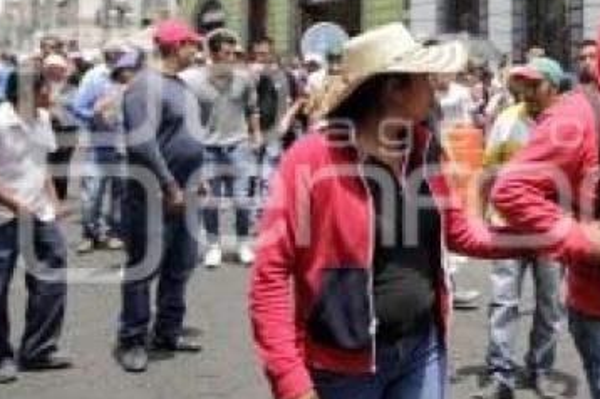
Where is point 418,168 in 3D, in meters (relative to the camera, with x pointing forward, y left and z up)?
(2.59, -0.33, 0.09)

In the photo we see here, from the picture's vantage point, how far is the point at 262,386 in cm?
505

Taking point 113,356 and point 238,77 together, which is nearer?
point 113,356

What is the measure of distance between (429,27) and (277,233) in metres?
17.9

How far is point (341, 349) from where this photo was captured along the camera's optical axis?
242 centimetres

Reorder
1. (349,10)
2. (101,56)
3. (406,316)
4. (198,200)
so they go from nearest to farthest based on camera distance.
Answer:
(406,316), (198,200), (101,56), (349,10)

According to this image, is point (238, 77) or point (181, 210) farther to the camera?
point (238, 77)

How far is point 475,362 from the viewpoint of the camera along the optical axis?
213 inches

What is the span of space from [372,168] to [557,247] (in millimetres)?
640

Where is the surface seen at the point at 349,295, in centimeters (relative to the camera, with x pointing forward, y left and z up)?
(241, -13, -25)

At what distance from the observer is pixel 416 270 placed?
2542mm

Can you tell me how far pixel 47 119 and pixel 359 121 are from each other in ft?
12.0

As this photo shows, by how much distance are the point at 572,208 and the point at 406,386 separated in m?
0.79

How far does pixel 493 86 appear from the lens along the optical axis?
14.6 m

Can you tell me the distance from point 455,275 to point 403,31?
5.25 metres

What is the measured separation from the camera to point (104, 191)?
925 centimetres

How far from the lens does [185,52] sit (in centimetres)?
558

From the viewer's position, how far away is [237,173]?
8267 millimetres

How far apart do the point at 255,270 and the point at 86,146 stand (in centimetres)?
757

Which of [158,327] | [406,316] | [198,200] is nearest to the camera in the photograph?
[406,316]

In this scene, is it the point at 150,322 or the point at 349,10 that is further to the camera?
the point at 349,10

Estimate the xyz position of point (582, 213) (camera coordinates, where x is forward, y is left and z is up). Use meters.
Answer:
(2.83, -0.87, -0.04)

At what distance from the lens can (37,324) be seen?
17.8 feet
